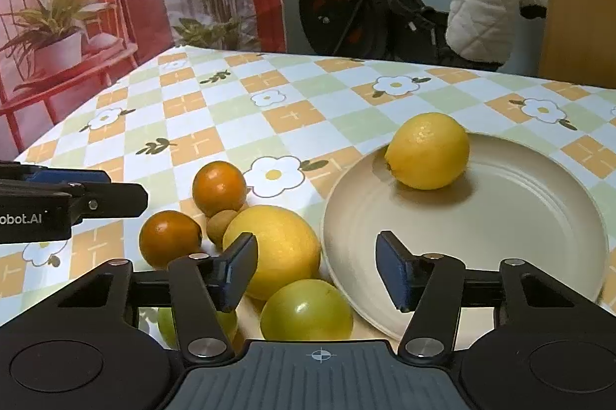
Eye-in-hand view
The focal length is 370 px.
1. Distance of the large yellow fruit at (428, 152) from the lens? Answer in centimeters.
Looks like 24.6 centimeters.
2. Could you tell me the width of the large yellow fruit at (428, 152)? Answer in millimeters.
I'd estimate 55 millimeters.
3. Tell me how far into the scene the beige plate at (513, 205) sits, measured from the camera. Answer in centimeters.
Its depth is about 24.7 centimeters.
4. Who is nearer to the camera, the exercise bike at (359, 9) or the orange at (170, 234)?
Looks like the orange.
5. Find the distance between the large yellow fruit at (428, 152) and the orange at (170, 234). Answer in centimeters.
Approximately 18.1 centimeters.
